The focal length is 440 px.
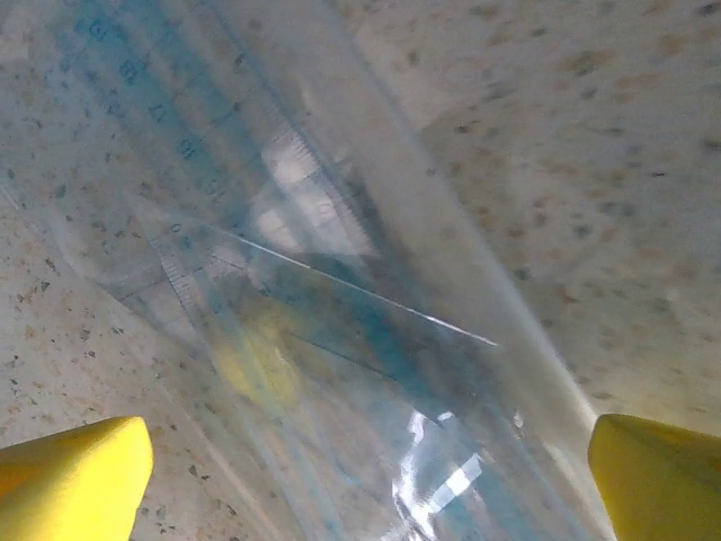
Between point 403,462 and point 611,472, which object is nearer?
point 611,472

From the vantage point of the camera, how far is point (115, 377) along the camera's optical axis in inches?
4.67

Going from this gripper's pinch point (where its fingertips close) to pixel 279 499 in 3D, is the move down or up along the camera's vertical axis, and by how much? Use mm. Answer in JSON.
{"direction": "down", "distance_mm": 26}

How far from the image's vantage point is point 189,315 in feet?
0.359

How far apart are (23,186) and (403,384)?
10.6cm

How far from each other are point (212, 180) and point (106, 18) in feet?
0.134

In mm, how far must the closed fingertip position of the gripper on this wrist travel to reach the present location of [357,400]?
14

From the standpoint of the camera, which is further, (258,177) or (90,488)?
(258,177)

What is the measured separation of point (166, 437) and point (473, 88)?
0.116 meters

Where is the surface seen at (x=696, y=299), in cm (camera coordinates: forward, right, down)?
(8.6, 6.6, 0.5)

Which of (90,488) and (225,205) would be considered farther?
(225,205)

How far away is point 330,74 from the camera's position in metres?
0.089

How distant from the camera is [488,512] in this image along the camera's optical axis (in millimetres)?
107

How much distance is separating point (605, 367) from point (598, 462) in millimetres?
20

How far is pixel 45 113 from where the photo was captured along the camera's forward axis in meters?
0.103

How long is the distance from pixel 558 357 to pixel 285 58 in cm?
8.5

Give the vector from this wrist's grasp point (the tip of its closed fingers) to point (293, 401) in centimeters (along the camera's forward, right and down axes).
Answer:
(1.7, -1.9, -0.3)

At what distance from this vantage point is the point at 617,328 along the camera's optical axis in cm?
9.1

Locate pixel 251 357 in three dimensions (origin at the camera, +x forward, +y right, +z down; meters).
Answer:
(0.109, -0.027, 0.020)

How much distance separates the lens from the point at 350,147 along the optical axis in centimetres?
9.2

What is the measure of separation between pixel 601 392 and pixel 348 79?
85 millimetres

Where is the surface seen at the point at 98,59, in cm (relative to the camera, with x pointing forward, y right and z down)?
(9.7, -5.9, -4.8)

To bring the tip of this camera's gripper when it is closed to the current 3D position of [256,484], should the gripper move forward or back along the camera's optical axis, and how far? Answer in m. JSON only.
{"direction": "forward", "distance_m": 0.026}

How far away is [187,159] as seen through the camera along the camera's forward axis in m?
0.099

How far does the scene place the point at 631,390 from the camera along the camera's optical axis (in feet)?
0.306
